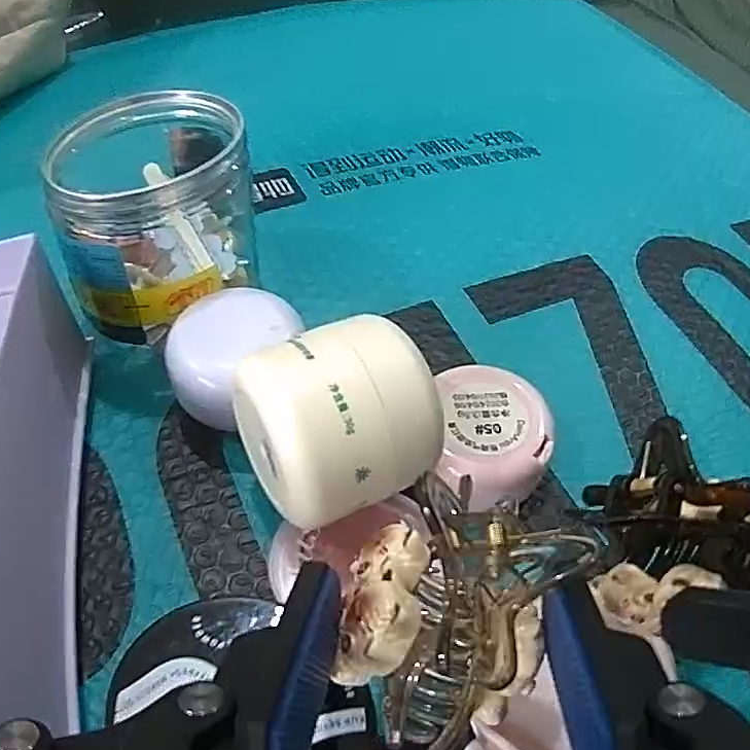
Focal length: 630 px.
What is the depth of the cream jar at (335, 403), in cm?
16.6
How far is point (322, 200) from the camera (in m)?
0.30
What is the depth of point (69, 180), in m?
0.19
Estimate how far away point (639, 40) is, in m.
0.48
